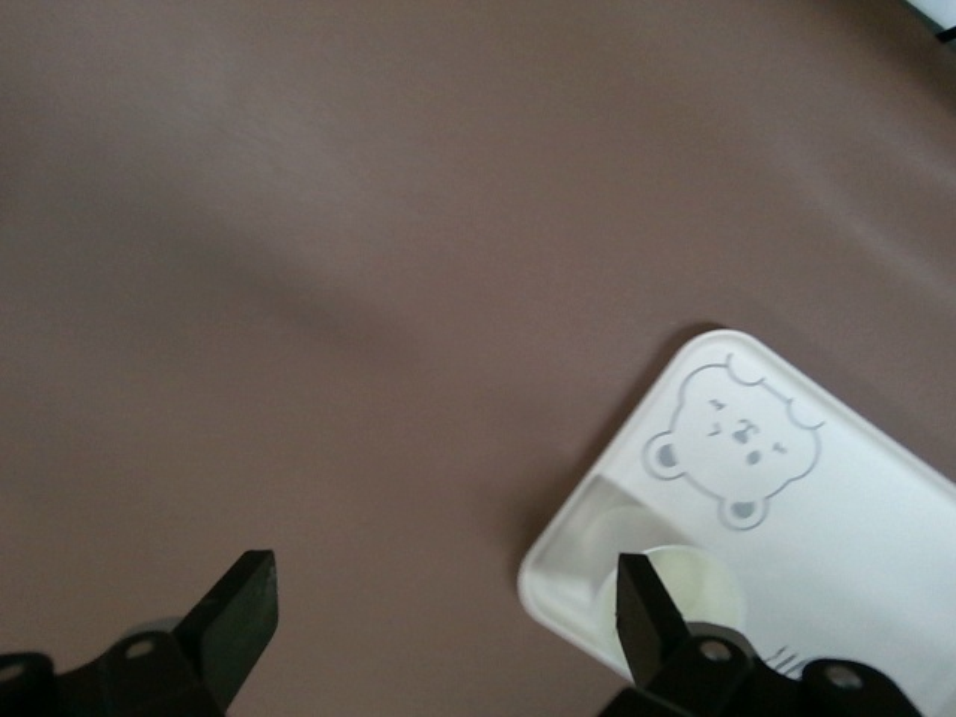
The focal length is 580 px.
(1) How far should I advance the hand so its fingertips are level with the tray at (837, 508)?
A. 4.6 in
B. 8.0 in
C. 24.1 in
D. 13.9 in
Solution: B
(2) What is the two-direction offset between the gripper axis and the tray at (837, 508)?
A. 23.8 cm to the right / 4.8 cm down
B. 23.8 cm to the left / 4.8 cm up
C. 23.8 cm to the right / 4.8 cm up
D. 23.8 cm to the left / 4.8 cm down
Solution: A
